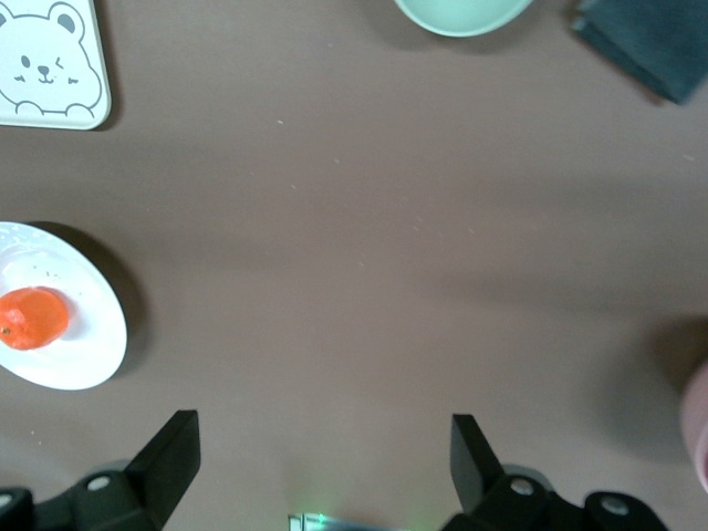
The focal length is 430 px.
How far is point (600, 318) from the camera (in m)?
0.447
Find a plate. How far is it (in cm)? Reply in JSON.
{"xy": [83, 349], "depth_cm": 54.2}
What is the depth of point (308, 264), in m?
0.469
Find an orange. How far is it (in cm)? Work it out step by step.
Pixel: (33, 318)
Opposite edges: (35, 288), (35, 347)
Size in pixels = 347 - 288 = 59 px
Physical size ~ 6.9 cm
Distance from the camera = focal length * physical size / size in pixels = 430 * 6.9 / 59 = 50.3 cm
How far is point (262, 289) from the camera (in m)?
0.489
